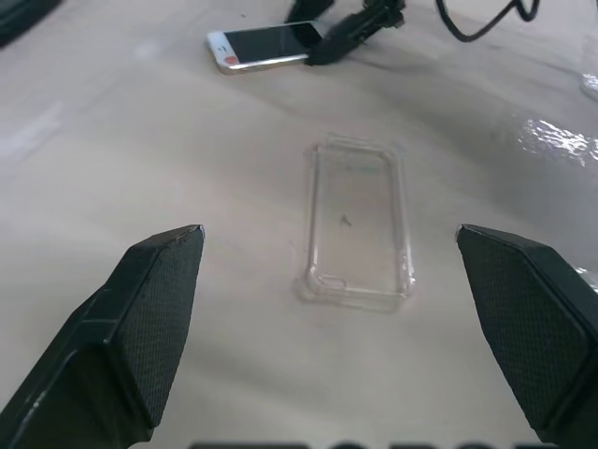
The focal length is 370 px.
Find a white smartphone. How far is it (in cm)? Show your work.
Position in the image: (244, 50)
Edge pixels: (213, 53), (319, 42)
Apparent size = √((319 - 213)² + (53 - 42)²) = 107 px
True size ≈ 9.4 cm
Distance from the camera = focal length × true size / apparent size = 370 × 9.4 / 107 = 32.5 cm
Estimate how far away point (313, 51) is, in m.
0.319
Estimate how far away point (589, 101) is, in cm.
36.1
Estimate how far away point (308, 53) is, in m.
0.320
